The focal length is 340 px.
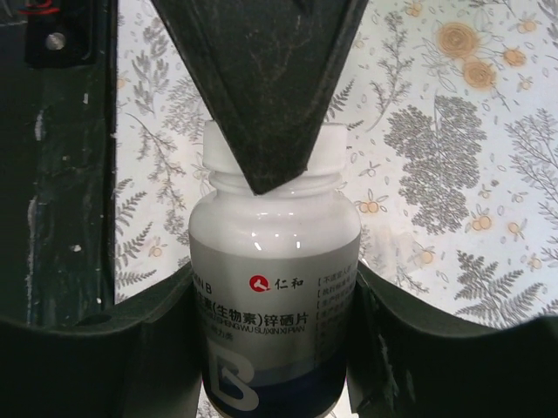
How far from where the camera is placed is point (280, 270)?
82mm

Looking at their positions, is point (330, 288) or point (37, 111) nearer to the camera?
point (330, 288)

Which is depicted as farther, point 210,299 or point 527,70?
point 527,70

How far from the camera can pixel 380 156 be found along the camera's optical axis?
307 millimetres

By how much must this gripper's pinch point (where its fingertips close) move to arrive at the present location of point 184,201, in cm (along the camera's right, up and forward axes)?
(-8.4, 2.9, 15.9)

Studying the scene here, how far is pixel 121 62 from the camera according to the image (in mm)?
340

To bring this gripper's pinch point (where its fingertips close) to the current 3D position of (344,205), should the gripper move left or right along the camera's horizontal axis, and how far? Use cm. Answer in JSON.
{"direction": "right", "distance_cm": 1.9}

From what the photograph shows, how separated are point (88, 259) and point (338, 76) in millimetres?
307

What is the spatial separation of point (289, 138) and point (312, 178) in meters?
0.015

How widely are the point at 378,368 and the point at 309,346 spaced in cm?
1.8

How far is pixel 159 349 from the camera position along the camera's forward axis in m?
0.077

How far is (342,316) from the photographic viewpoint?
97mm

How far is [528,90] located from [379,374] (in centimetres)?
34.4

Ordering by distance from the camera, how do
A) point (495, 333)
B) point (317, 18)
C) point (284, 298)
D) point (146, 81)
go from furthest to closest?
point (146, 81), point (284, 298), point (317, 18), point (495, 333)

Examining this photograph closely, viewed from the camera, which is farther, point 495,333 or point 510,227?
point 510,227

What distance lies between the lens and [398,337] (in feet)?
0.231

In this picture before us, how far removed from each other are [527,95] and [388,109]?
0.129m

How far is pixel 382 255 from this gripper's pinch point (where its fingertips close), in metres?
0.167

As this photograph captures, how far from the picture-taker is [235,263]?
0.083 m

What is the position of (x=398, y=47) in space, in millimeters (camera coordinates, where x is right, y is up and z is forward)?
(115, 160, 328)

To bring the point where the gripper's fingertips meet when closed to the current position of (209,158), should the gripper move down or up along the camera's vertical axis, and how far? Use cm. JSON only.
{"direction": "up", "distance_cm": 3.3}

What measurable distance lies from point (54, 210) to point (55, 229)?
0.018m

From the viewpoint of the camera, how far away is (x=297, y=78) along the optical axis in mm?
66

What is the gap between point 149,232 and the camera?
0.304 metres

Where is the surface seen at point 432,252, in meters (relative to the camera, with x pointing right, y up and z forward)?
(0.130, -0.033, 0.288)

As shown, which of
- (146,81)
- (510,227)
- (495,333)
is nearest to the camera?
(495,333)

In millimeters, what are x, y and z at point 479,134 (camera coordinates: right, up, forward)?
(181, 71, 307)
